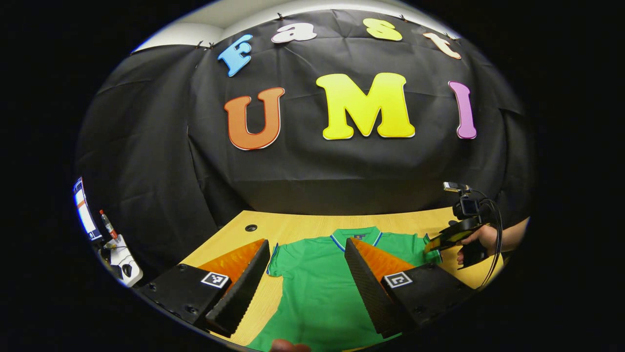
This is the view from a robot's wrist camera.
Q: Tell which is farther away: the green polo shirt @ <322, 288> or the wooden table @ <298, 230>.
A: The wooden table is deeper.
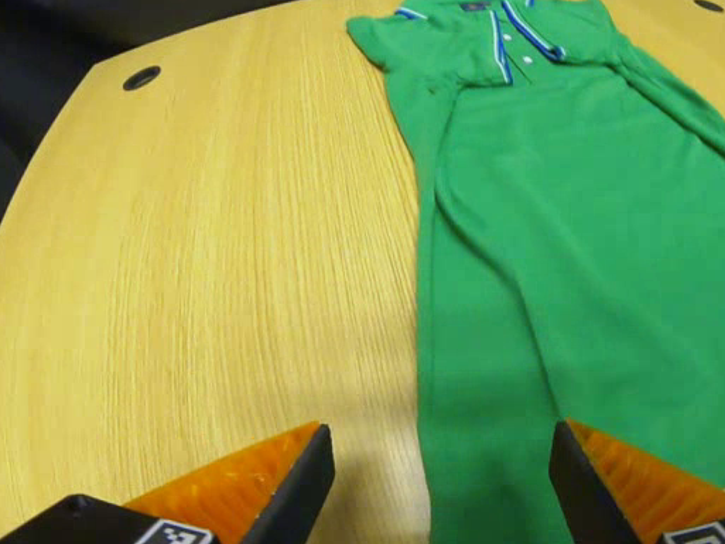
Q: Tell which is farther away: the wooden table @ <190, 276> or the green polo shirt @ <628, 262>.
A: The wooden table is deeper.
